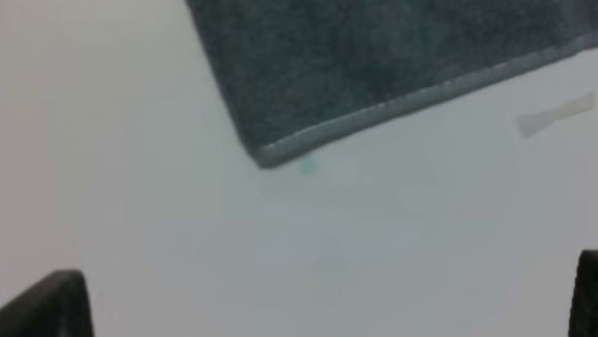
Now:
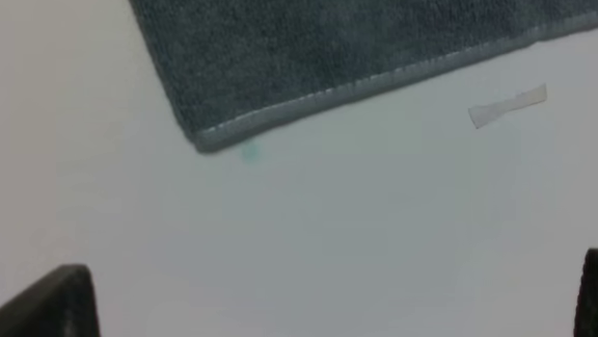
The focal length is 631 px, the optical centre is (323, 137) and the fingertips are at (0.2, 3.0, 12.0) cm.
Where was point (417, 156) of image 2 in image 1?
[467, 166]
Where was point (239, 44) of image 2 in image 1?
[296, 64]
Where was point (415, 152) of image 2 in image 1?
[465, 162]
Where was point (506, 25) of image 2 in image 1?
[551, 35]
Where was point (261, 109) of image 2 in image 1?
[317, 125]
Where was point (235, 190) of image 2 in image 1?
[294, 203]
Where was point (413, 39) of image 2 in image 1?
[461, 52]
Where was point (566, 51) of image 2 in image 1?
out of view
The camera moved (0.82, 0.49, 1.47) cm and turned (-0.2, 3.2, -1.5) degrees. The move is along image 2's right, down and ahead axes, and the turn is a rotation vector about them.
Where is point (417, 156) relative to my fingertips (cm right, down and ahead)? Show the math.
Same point in image 1: (467, 166)
Lens distortion: small, but the shift is too small to rely on once the turn is undone
Estimated depth: about 28.9 cm
Right of the camera = (x - centre x) * depth / focal length = (417 - 323) * 28.9 / 631 = 4.3 cm
Down from the camera = (y - centre y) * depth / focal length = (156 - 137) * 28.9 / 631 = 0.9 cm
Offset = (right, down, depth) - fingertips = (4.3, 0.9, 28.9) - (0.2, 3.0, 12.0) = (4.1, -2.1, 16.9) cm
Between the fingers? no
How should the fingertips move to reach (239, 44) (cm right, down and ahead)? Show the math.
Same point in image 1: (296, 64)
Lens distortion: small
Without the rotation = (296, 64) rotated by (0.2, -3.2, 1.5) degrees = (263, 60)
Parallax in x = 263 - 239 = 24 px
Pixels from centre = 263 - 323 = -60 px
Depth = (focal length * move right - pixels from centre * move ahead) / parallax = (631 * 0.82 - (-60) * 1.47) / 24 = (517.42 - (-88.2)) / 24 = 605.62 / 24 = 25.2 cm
Right of the camera = (x - centre x) * depth / focal length = (239 - 323) * 25.2 / 631 = -3.4 cm
Down from the camera = (y - centre y) * depth / focal length = (44 - 137) * 25.2 / 631 = -3.7 cm
Offset = (right, down, depth) - fingertips = (-3.4, -3.7, 25.2) - (0.2, 3.0, 12.0) = (-3.6, -6.7, 13.2) cm
Between the fingers? no
